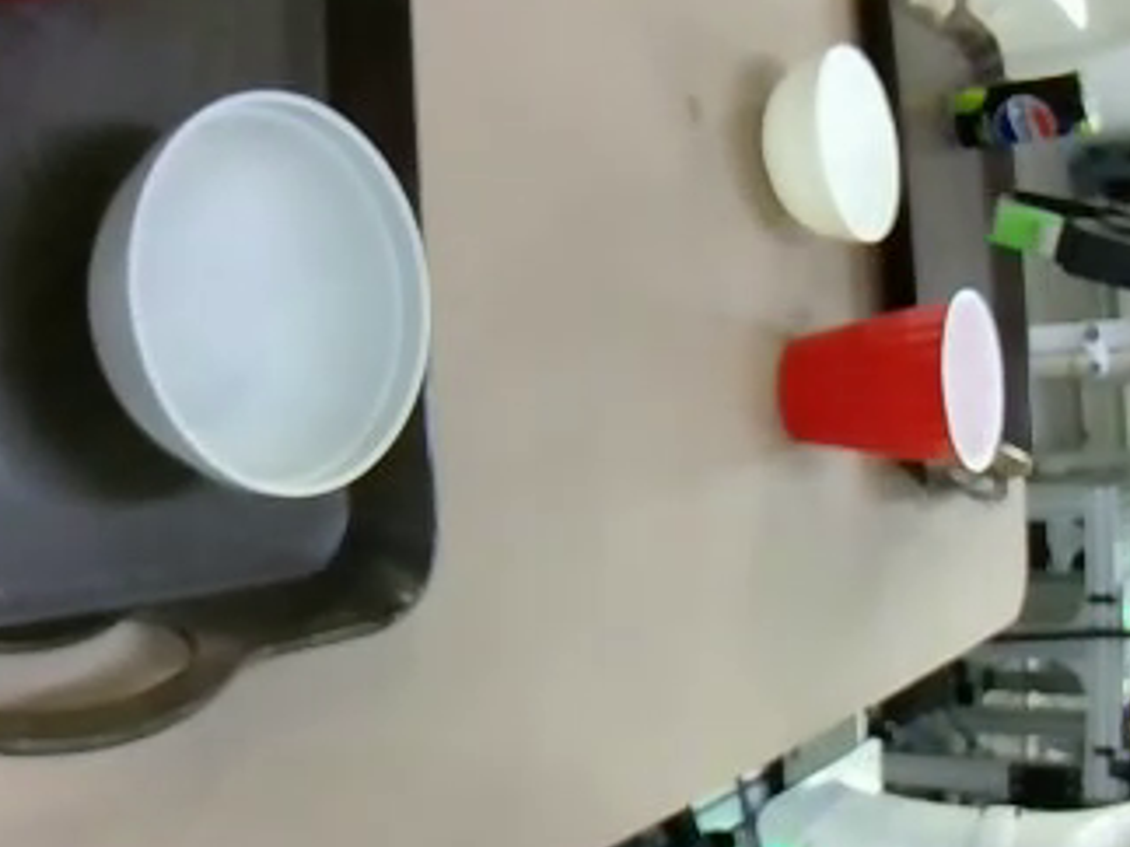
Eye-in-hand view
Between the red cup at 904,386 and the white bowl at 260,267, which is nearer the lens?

The white bowl.

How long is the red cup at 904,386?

12.6 centimeters.

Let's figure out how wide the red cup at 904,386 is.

7.6 centimeters.

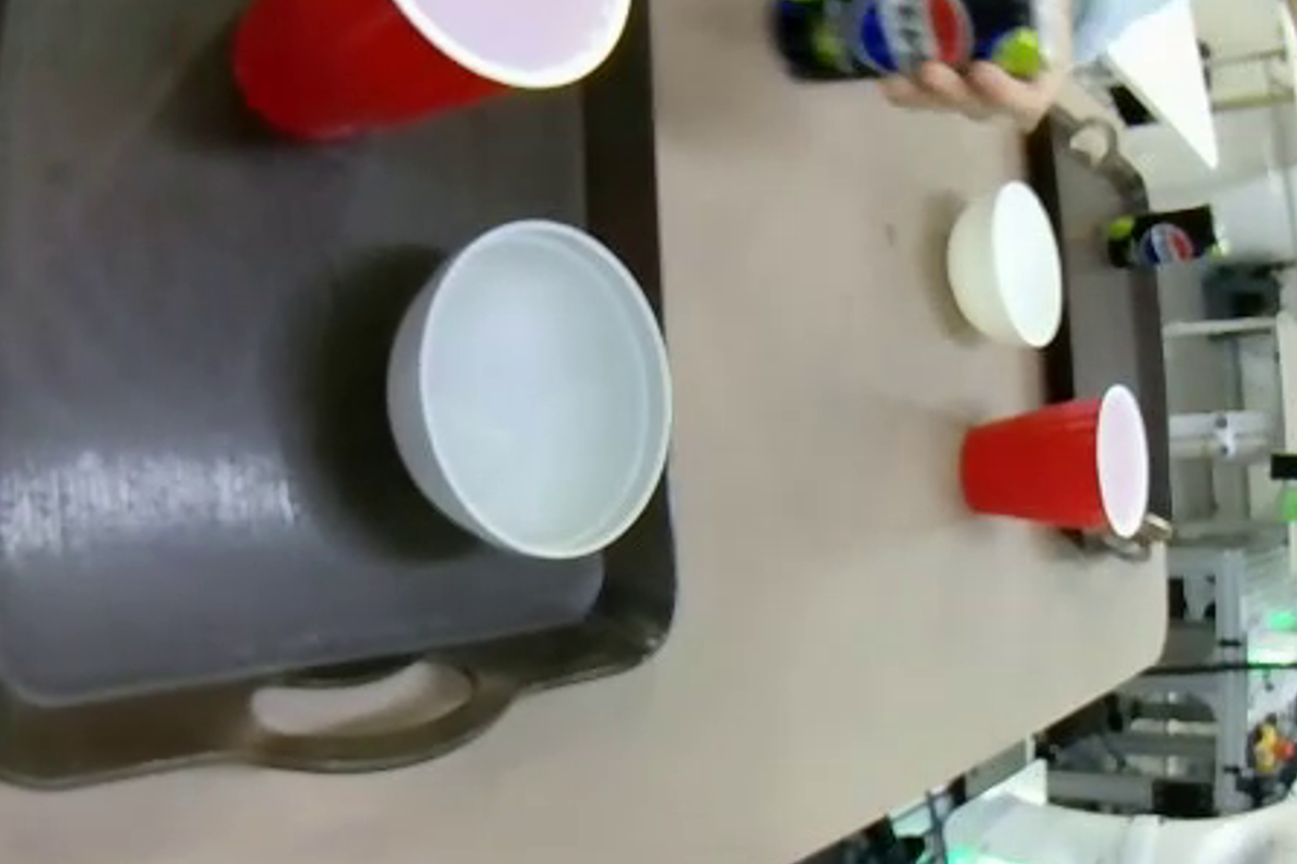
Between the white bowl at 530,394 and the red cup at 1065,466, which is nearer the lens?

The white bowl.

